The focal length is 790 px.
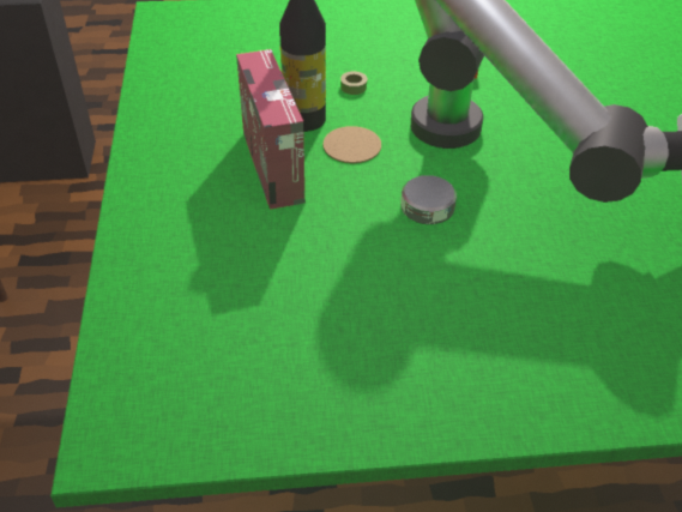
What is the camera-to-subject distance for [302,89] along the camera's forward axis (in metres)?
1.328

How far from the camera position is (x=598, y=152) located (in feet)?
3.504

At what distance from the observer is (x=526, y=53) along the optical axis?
1120mm

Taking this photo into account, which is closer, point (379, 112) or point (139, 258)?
point (139, 258)

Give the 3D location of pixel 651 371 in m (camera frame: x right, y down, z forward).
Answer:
(0.403, 0.149, 1.030)

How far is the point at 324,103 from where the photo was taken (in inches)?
54.16

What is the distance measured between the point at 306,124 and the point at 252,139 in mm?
134

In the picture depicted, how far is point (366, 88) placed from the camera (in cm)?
148.1

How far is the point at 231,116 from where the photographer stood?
1.419 m

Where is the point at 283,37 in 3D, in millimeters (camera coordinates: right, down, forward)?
(-93, -352, 1277)

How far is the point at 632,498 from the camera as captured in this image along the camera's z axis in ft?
6.257

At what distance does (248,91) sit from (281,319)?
36.7cm

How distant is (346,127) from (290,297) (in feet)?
1.336

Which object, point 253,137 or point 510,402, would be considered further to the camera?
point 253,137

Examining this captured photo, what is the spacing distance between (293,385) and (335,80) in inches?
27.77

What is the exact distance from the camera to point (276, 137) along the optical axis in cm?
115.0

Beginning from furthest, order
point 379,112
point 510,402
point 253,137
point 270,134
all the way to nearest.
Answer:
1. point 379,112
2. point 253,137
3. point 270,134
4. point 510,402
